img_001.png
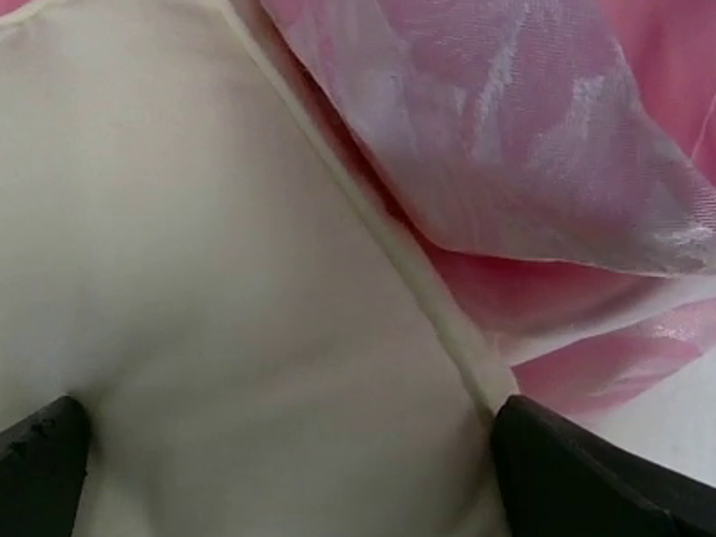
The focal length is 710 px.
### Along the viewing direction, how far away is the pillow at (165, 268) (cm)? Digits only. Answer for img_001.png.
14.3

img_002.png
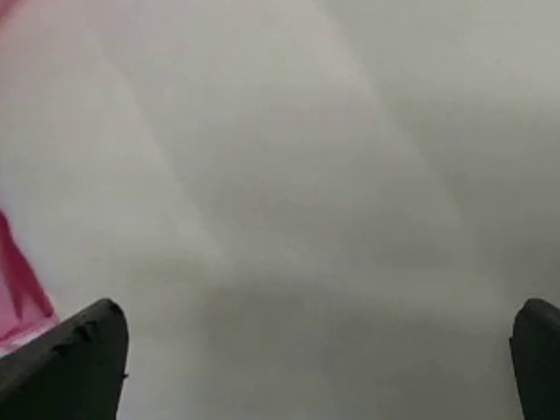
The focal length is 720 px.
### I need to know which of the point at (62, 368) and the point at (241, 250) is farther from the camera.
point at (241, 250)

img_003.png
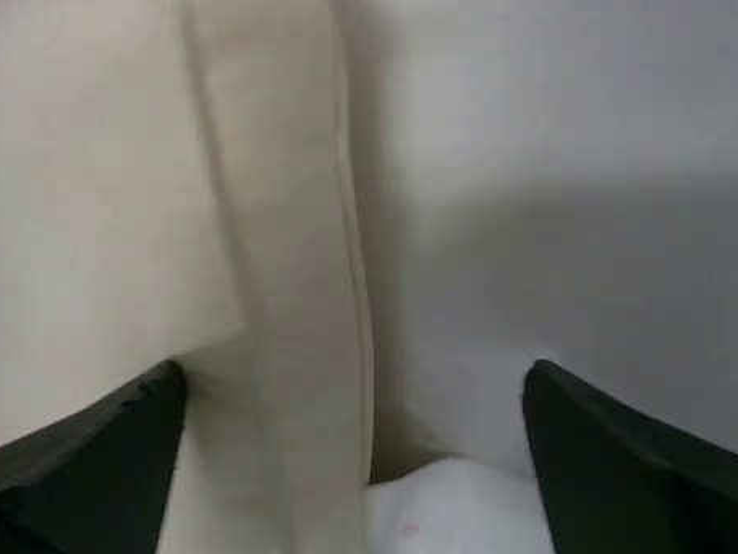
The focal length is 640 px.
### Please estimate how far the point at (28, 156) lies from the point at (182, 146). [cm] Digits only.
4.5

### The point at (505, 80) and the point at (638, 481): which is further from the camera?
point at (505, 80)

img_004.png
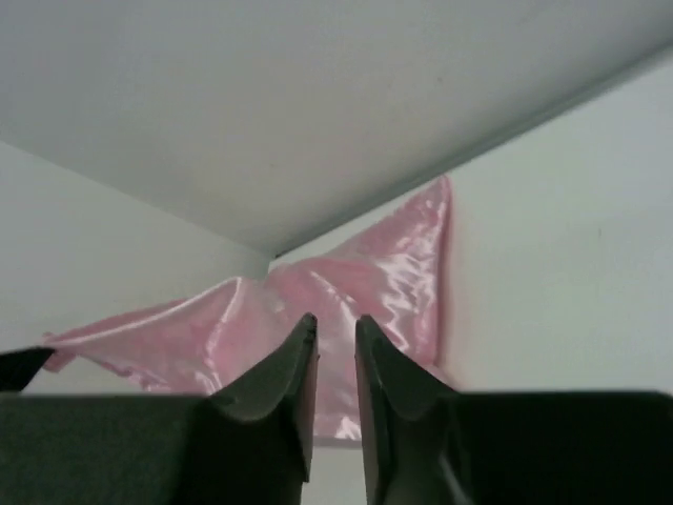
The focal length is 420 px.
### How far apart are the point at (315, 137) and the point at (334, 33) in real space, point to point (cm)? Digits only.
22.5

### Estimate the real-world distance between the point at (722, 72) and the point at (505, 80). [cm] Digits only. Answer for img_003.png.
4.4

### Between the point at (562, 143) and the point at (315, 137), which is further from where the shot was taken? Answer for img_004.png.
point at (315, 137)

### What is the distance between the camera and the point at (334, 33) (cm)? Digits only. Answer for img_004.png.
58.8

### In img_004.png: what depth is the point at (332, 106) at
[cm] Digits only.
71.6

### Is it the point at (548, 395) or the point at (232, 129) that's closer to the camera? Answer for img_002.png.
point at (548, 395)

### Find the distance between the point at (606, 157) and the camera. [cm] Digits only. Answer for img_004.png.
53.5

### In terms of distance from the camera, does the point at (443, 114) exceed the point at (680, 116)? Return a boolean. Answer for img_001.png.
False

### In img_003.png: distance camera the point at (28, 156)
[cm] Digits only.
14.7

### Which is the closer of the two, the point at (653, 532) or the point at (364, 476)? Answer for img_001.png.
point at (653, 532)

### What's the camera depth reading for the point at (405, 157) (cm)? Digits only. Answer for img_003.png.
16.8

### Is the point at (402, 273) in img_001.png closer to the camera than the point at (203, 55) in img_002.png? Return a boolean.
True

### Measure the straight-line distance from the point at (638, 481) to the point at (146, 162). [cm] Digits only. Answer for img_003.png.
11.1

